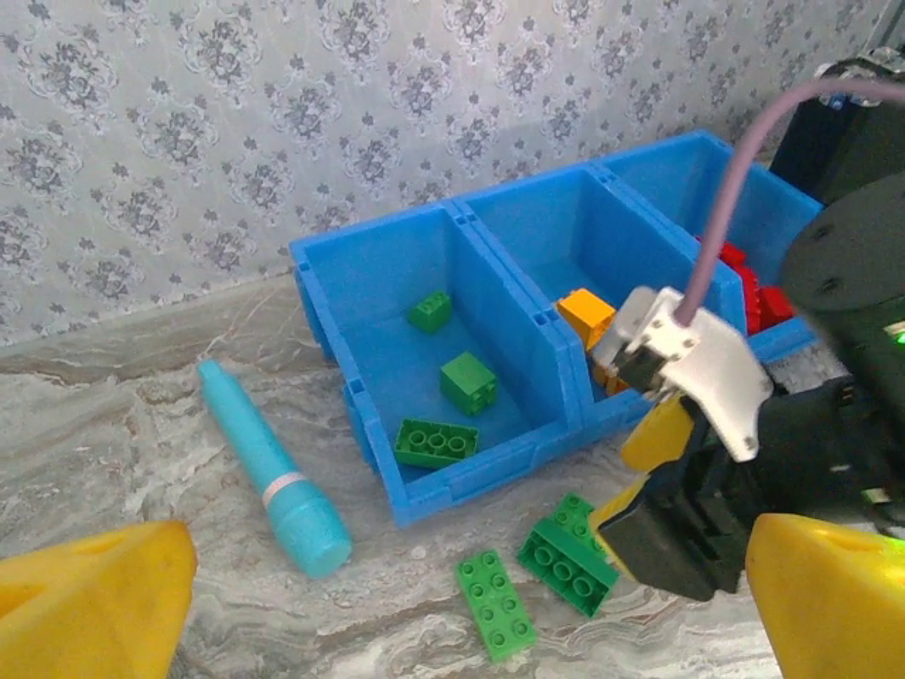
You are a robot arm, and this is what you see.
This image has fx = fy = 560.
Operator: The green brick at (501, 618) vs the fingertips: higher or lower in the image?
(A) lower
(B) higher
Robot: A
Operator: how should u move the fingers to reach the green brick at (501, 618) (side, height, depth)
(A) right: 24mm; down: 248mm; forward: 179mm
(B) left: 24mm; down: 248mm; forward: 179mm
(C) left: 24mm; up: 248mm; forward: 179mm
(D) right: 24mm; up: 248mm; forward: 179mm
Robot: A
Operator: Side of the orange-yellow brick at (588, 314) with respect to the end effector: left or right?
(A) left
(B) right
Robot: B
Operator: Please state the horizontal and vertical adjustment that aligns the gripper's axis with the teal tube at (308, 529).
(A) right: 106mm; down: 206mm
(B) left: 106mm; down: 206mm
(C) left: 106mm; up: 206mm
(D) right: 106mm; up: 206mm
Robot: B
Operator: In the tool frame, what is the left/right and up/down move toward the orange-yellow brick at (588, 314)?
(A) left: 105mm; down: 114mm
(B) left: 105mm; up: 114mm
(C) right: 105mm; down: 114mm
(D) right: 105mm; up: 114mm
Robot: C
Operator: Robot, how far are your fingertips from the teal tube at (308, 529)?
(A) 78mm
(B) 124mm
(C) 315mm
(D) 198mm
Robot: C
